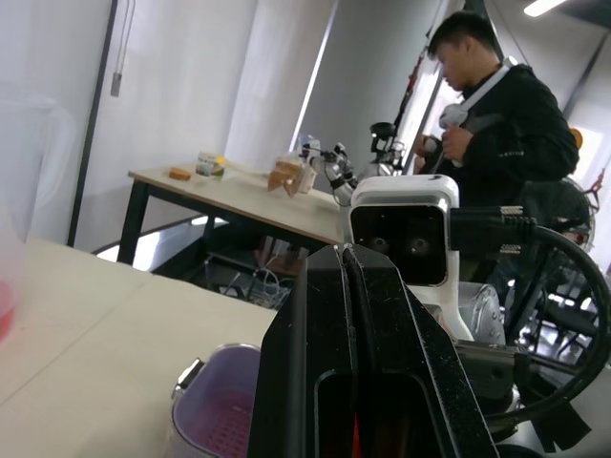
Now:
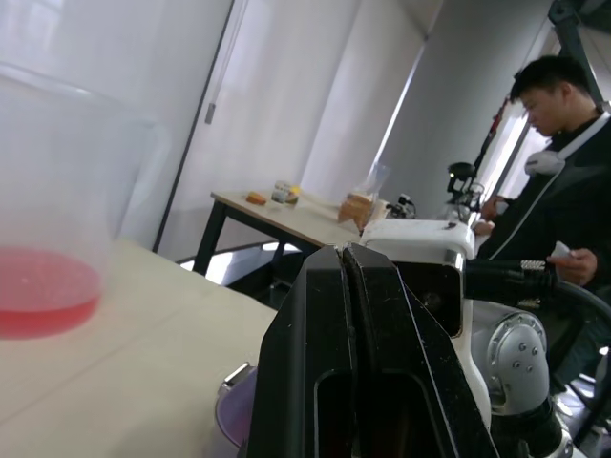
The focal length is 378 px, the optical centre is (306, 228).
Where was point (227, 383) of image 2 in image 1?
[180, 385]
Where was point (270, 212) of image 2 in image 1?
[196, 187]
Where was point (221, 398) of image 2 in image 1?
[176, 402]
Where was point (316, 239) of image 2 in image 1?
[248, 211]
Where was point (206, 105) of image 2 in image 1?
[110, 75]
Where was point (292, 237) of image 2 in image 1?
[223, 211]
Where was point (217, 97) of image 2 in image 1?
[122, 66]
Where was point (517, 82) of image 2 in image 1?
[430, 41]
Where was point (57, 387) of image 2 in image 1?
out of view
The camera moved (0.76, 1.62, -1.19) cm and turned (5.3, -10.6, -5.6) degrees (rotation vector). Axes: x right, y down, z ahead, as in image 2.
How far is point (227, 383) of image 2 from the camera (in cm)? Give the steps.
In image 1: (180, 385)
Lens distortion: small
Without the rotation = (180, 385) rotated by (-5.3, 10.6, 5.6) degrees = (234, 409)
Parallax in y = 409 - 383 = 26 px
Pixels from centre = 409 - 228 = 181 px
Depth = (focal length × move down - pixels from centre × move ahead) / parallax = (378 × 1.62 - 181 × (-1.19)) / 26 = (612.36 - (-215.39)) / 26 = 827.75 / 26 = 31.8 cm
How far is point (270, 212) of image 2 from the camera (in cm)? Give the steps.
In image 1: (196, 187)
Lens distortion: small
Without the rotation = (196, 187) rotated by (-5.3, 10.6, 5.6) degrees = (272, 216)
Parallax in y = 216 - 212 = 4 px, too small to triangulate
Depth by eye ≈ 142.1 cm
